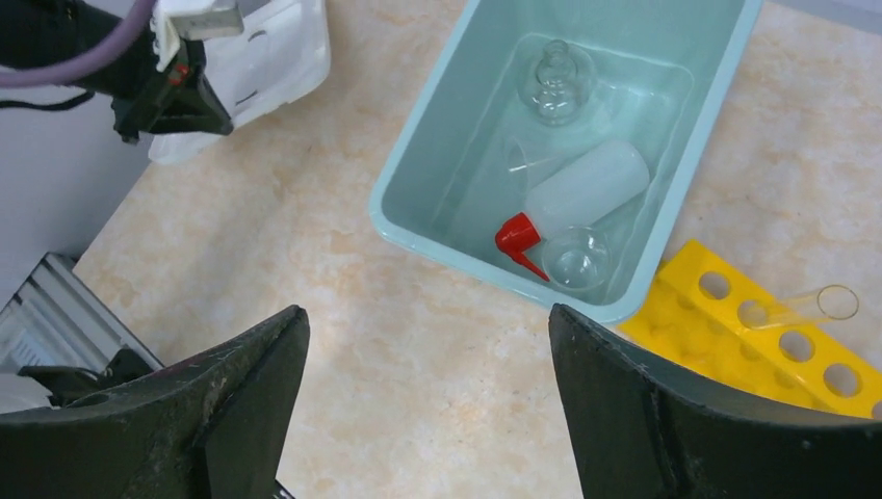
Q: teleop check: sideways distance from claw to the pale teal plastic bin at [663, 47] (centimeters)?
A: Probably 21.0 centimeters to the right.
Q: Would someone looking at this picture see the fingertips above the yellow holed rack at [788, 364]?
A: Yes.
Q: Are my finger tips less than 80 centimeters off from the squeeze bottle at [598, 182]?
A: yes
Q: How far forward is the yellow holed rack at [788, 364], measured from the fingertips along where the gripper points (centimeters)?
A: 5.7 centimeters.
